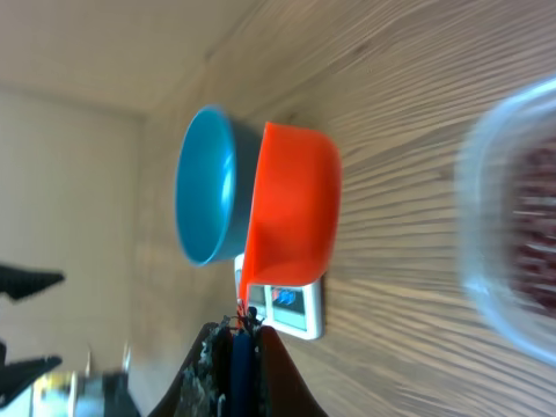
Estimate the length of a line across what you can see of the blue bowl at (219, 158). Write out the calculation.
Real size ≈ 15.6 cm
Edge pixels: (202, 264), (225, 115)
Size in pixels = √((225 − 202)² + (264 − 115)²) = 151 px
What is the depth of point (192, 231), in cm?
45.3
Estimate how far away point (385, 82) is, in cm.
32.0
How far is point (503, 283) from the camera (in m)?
0.169
